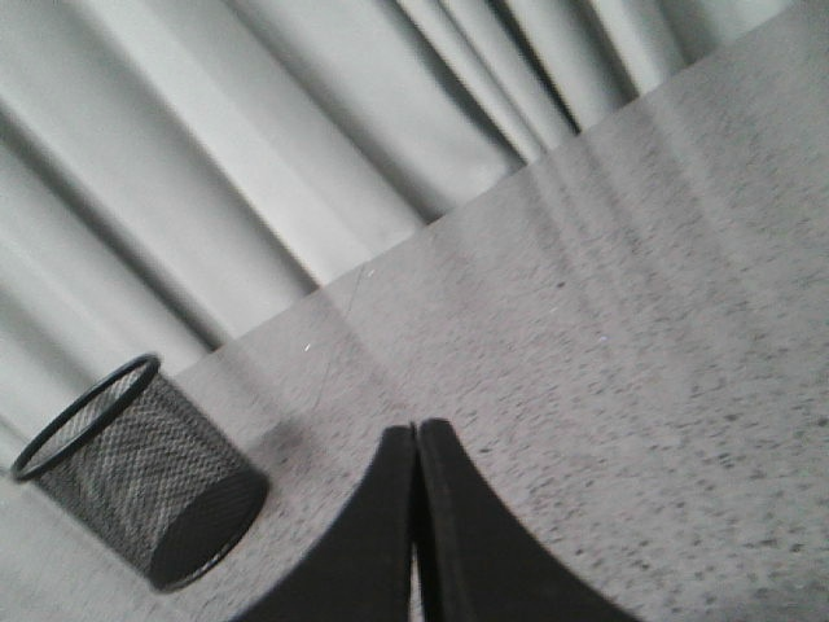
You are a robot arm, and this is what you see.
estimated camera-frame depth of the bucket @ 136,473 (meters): 0.310
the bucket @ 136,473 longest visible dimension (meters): 0.126
